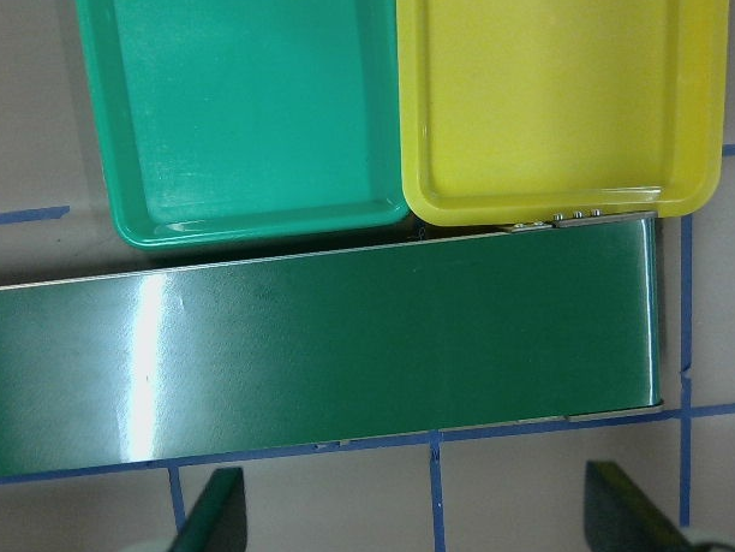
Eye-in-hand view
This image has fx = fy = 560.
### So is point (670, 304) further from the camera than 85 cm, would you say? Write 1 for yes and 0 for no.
0

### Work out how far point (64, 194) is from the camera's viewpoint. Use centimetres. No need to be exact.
48

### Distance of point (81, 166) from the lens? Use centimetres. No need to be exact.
48

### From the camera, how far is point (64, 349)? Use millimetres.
430

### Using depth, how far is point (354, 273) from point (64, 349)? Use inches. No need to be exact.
9

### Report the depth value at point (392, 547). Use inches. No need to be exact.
21

